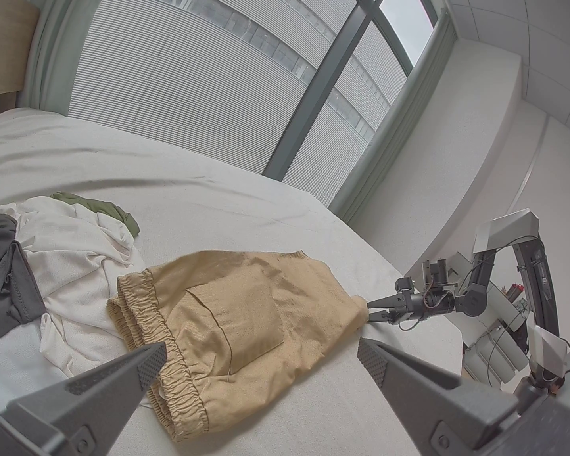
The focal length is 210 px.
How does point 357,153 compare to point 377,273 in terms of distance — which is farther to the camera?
point 357,153

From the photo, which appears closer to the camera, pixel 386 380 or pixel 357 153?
pixel 386 380

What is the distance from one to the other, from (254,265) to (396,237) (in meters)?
1.882

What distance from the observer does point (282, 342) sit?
0.898 ft

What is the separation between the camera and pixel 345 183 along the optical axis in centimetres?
186.0

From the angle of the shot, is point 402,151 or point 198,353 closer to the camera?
point 198,353

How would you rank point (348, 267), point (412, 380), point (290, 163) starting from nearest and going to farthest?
point (412, 380)
point (348, 267)
point (290, 163)

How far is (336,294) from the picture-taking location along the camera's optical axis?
414 mm

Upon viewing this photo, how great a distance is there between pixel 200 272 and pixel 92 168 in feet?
1.373

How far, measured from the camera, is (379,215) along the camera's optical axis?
78.77 inches

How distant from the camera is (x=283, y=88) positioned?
4.067 ft

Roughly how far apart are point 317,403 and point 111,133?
3.489 feet

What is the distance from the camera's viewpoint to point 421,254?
1.714 metres

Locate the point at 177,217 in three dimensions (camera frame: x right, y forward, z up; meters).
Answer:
(-0.229, 0.405, 0.025)

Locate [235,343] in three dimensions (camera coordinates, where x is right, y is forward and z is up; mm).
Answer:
(-49, 191, -121)

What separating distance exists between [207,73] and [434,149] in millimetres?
1996

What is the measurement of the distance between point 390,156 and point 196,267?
211.4 cm

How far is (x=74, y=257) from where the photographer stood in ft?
0.466

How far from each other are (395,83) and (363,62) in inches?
18.73

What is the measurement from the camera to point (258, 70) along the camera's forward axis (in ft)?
3.540

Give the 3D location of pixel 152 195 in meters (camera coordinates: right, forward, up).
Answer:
(-0.305, 0.417, 0.081)

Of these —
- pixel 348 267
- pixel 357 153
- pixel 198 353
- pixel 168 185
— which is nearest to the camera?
pixel 198 353

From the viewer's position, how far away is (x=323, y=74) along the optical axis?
4.116 ft
